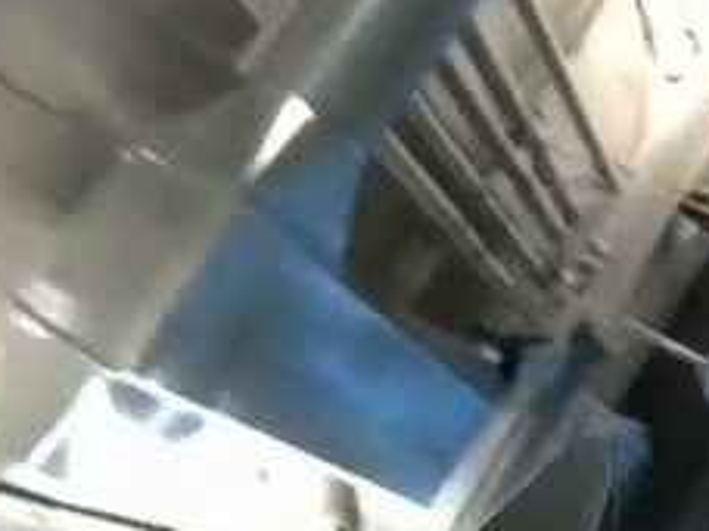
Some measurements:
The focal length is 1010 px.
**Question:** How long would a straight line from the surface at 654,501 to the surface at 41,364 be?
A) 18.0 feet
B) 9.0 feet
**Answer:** B

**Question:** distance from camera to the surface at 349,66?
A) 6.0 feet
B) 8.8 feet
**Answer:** B

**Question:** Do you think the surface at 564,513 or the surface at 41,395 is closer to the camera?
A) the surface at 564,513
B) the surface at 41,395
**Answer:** A

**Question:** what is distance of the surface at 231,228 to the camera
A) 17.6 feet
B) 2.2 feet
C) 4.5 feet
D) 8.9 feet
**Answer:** D

